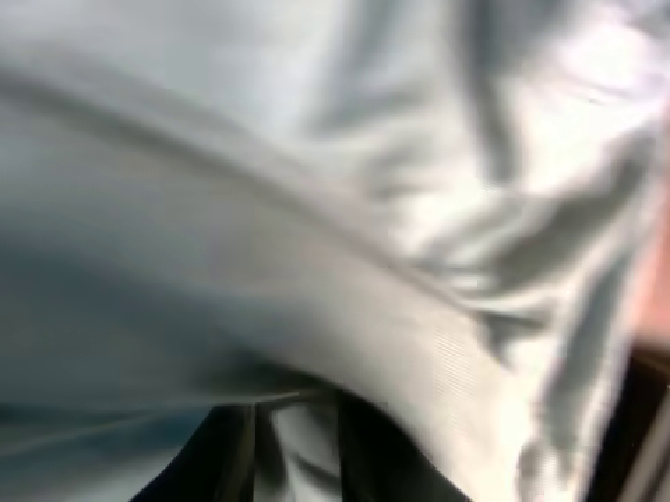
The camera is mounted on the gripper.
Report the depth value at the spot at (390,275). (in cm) about 10.2 centimetres
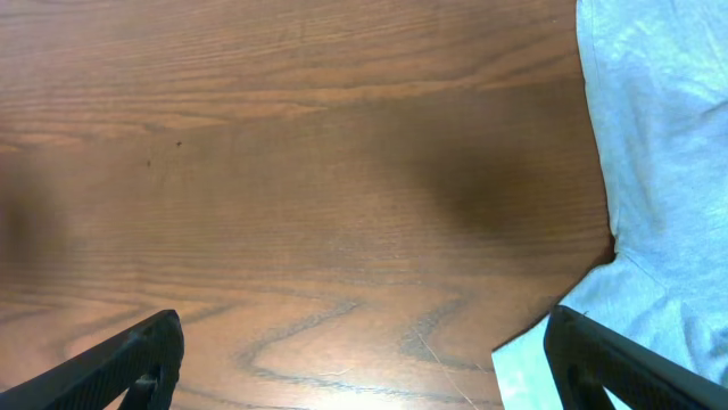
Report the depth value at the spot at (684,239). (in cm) about 24.4 centimetres
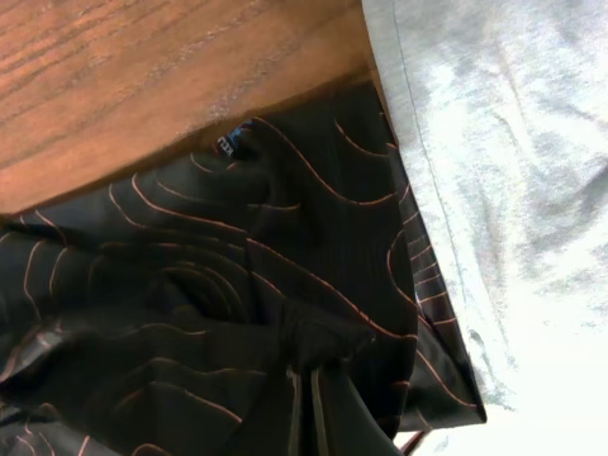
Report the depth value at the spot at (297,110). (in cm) about 18.2 centimetres
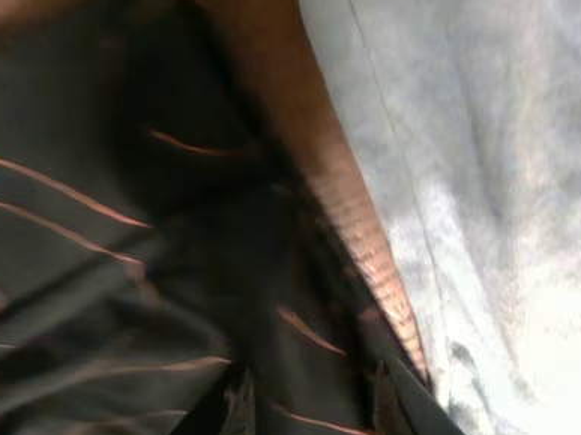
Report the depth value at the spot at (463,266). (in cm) about 12.6 centimetres
